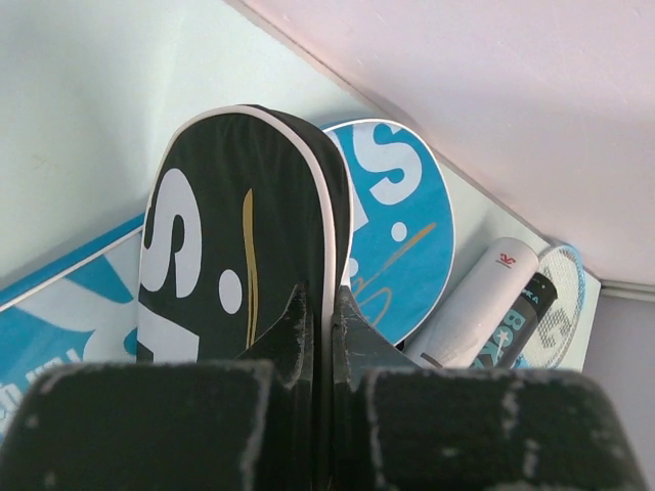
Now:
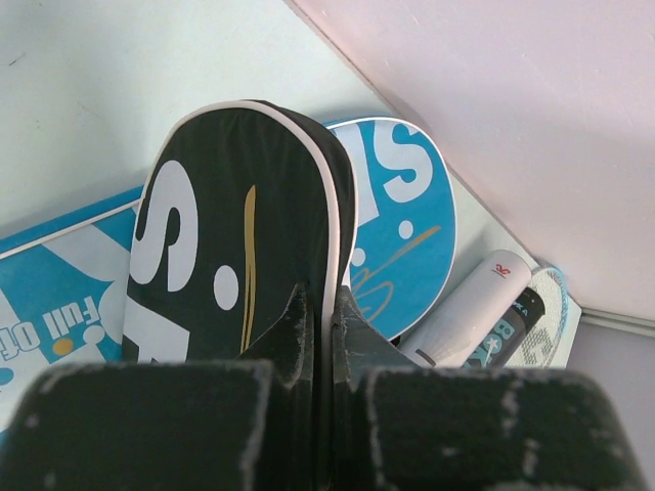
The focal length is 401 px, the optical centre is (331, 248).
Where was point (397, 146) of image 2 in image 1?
[380, 147]
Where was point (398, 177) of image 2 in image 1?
[385, 179]
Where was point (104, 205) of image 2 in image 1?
[75, 255]
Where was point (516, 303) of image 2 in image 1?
[525, 290]
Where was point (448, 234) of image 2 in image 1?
[446, 230]
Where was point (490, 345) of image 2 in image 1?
[501, 338]
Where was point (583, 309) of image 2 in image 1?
[603, 282]
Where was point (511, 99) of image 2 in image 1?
[494, 88]
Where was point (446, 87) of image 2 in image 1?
[425, 81]
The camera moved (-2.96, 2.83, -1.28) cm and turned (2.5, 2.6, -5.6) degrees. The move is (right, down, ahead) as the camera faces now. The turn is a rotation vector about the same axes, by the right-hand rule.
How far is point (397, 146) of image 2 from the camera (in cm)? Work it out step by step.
Same point in image 1: (380, 147)
Lens distortion: small
With the camera's turn undone = (380, 147) rotated by (-2.5, -2.6, 5.6) degrees = (370, 170)
Parallax in x = 370 - 397 = -27 px
Pixels from centre = 370 - 331 = 39 px
Depth = (focal length × move right - pixels from centre × move ahead) / parallax = (401 × (-2.96) - 39 × (-1.28)) / (-27) = (-1186.96 - (-49.92)) / (-27) = -1137.04 / (-27) = 42.1 cm
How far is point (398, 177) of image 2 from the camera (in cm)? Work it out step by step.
Same point in image 1: (385, 179)
Lens distortion: small
With the camera's turn undone = (385, 179) rotated by (-2.5, -2.6, 5.6) degrees = (372, 202)
Parallax in x = 372 - 398 = -26 px
Pixels from centre = 372 - 331 = 41 px
Depth = (focal length × move right - pixels from centre × move ahead) / parallax = (401 × (-2.96) - 41 × (-1.28)) / (-26) = (-1186.96 - (-52.48)) / (-26) = -1134.48 / (-26) = 43.6 cm
